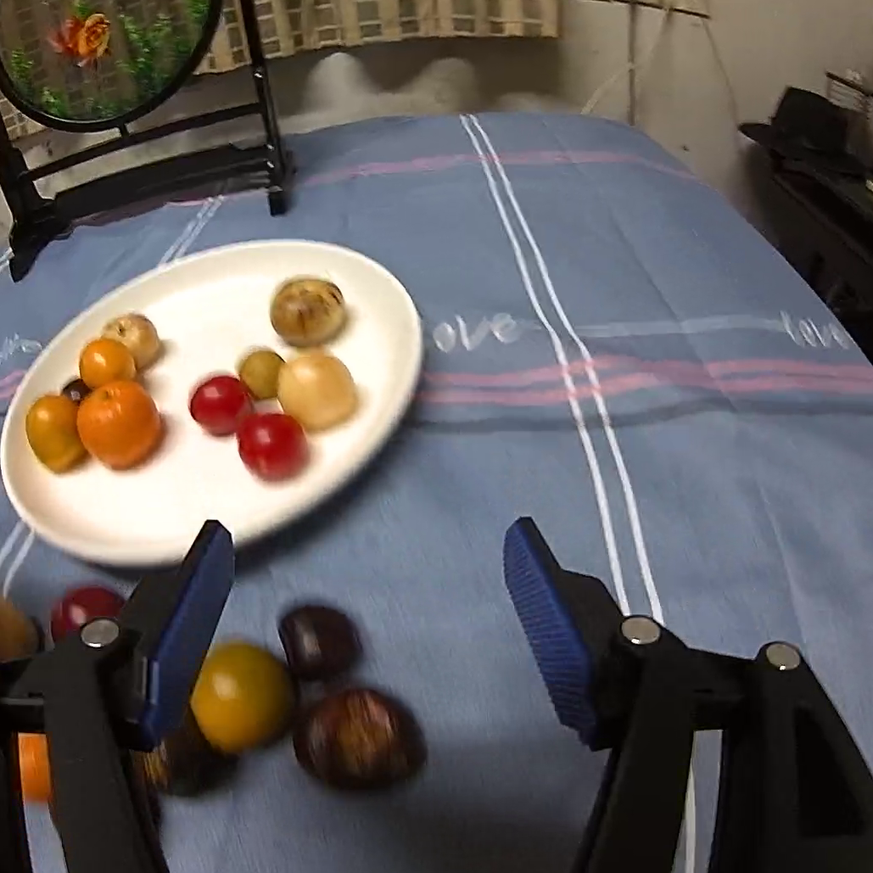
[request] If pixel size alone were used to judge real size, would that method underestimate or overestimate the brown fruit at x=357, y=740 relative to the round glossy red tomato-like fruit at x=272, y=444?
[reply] overestimate
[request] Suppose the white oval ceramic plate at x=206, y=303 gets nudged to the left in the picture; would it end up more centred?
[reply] no
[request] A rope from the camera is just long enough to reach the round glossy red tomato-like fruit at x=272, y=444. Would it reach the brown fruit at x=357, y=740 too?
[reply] yes
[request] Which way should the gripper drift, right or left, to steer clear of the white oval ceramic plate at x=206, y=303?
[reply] right
